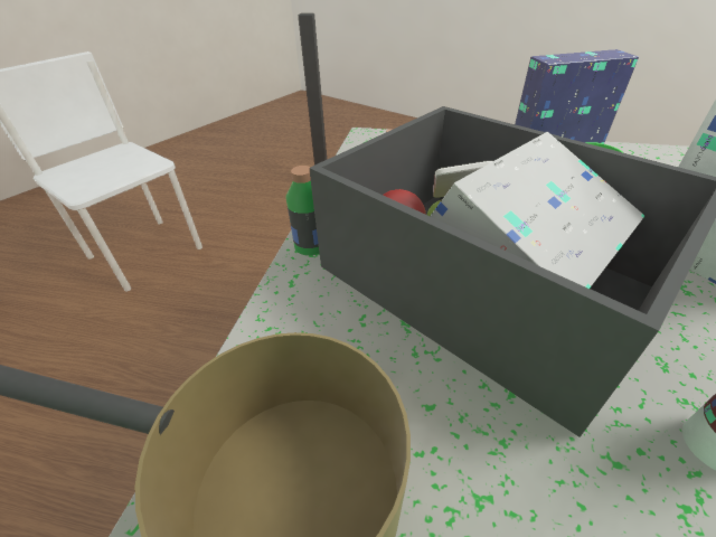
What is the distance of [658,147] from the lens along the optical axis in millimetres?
902

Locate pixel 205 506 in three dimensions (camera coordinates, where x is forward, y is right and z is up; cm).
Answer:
(35.9, -14.1, -22.0)

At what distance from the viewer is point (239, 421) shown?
16.18 inches

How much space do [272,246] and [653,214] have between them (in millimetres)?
1684

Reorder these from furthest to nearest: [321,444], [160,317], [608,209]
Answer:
[160,317]
[608,209]
[321,444]

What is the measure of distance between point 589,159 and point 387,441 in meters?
0.455

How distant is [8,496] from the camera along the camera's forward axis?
1124 mm

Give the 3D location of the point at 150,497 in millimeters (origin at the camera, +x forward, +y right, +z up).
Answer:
(281, -150, -165)

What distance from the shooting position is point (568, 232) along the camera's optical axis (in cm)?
43.0

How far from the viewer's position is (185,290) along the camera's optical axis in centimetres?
175.4

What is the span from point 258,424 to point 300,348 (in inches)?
4.32

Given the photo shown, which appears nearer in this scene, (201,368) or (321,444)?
(201,368)

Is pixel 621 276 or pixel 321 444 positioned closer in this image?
pixel 321 444

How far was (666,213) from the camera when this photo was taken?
0.500 meters

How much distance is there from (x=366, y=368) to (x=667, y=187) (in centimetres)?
44.5

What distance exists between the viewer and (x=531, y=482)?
1.213 ft

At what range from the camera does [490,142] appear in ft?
2.042

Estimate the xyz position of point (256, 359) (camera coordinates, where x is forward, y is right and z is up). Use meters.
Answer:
(0.377, -0.098, -0.088)

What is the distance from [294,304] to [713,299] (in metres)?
0.583

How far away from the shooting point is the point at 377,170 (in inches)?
23.31

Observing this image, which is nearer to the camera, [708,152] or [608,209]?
[608,209]

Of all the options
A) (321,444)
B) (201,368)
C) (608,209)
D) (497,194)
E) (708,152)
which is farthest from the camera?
(708,152)

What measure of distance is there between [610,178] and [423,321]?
322mm
